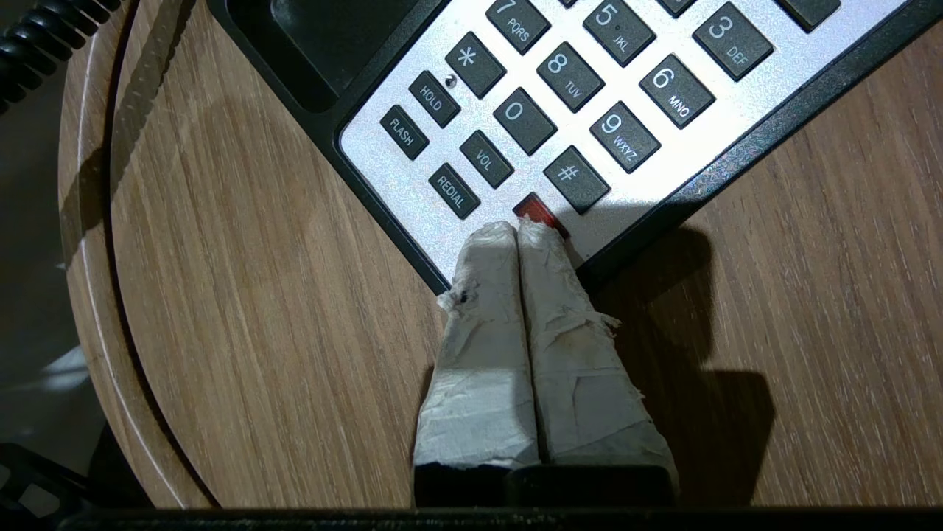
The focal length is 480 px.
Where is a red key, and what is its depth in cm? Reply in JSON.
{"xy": [537, 212], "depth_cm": 12.6}
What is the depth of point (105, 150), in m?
0.166
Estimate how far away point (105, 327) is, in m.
0.177
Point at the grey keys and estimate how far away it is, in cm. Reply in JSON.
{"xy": [572, 74], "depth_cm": 11.8}
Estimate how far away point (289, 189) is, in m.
0.151
